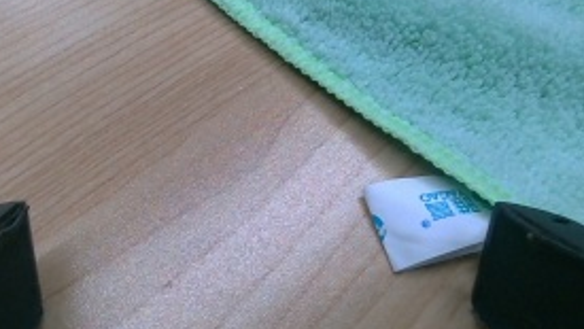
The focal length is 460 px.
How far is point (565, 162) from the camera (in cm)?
11.0
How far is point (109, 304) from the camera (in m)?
0.097
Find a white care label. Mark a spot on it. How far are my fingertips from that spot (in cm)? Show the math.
Where the fingertips would meet: pixel (268, 235), depth ≈ 11.2 cm
White care label: pixel (421, 219), depth ≈ 10.3 cm
Forward = object depth - fingertip depth = 10.3 - 11.2 = -0.9 cm
Right of the fingertips ≈ 3.3 cm
Down from the fingertips ≈ -0.4 cm
Straight-line distance = √(forward² + right² + down²) = √((-0.9)² + 3.3² + (-0.4)²) = 3.4 cm
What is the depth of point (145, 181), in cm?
10.9
